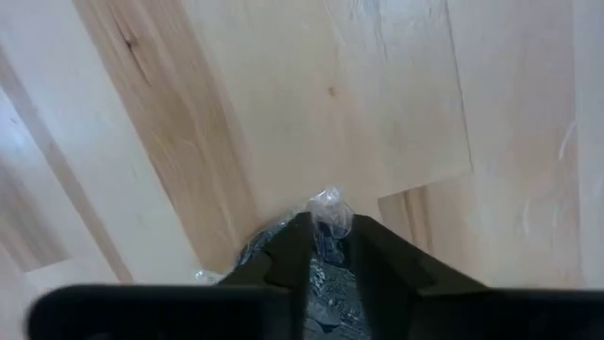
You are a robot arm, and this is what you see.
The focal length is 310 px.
1. how far away is point (211, 215) from the camera in this shot
Approx. 141 mm.
2. Tell me the distance from the viewpoint to point (282, 54).
Approx. 119 mm.
3. Any idea how far point (211, 215) is from point (519, 257)?
Approx. 147 mm.
4. Find the depth of point (519, 257).
Approx. 146 mm.
5. What's the depth of point (499, 127) in this frame?
Approx. 127 mm.
6. Camera-to-point (299, 176) range?
Approx. 135 mm.
7. Along the viewing direction, how far away is point (283, 126)?
Approx. 128 mm.
